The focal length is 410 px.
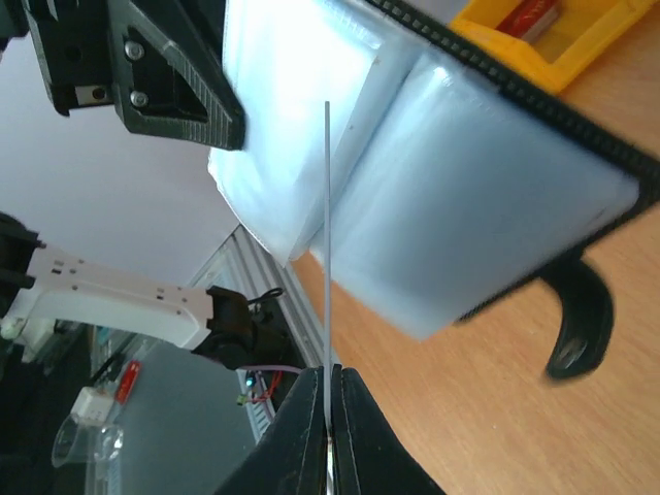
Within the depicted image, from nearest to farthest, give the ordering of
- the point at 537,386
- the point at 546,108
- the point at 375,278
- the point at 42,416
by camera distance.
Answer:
1. the point at 546,108
2. the point at 375,278
3. the point at 537,386
4. the point at 42,416

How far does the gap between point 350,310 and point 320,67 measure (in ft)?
1.542

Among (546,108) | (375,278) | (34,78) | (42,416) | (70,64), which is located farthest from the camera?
(42,416)

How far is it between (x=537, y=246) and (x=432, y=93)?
1.97 inches

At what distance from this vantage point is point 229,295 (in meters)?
0.532

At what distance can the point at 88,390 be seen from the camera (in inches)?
33.50

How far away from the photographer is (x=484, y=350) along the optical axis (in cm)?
41.9

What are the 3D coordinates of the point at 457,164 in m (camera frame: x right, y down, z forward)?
(0.033, -0.020, 0.101)

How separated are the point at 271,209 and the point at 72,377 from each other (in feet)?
12.119

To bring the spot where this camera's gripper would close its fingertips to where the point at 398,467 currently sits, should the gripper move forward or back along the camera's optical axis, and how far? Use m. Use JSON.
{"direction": "back", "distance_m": 0.042}

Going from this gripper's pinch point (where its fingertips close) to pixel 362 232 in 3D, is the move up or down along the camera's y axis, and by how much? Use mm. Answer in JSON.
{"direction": "up", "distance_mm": 38}

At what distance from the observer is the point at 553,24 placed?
0.527 m

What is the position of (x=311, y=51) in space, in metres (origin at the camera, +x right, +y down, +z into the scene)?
(-0.004, -0.052, 0.109)

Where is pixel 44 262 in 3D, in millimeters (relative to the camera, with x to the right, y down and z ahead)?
(-271, 17, 385)

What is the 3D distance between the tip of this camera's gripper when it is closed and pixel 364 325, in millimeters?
444

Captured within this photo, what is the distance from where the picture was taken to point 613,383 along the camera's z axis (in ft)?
1.111

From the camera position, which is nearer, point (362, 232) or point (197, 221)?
point (362, 232)

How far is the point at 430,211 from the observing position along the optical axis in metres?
0.113

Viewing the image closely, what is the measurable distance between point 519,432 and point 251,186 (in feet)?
1.157

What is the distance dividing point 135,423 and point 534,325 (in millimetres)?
742

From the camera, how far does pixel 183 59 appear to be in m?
0.148

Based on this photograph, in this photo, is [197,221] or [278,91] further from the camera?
[197,221]

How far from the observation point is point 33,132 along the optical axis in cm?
59.2

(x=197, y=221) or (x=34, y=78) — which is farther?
(x=197, y=221)

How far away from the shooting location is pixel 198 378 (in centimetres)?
71.0

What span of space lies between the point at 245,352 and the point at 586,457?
0.374 m

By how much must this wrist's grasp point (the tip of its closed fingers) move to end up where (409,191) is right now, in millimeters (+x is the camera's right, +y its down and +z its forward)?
(22, -49, 18)
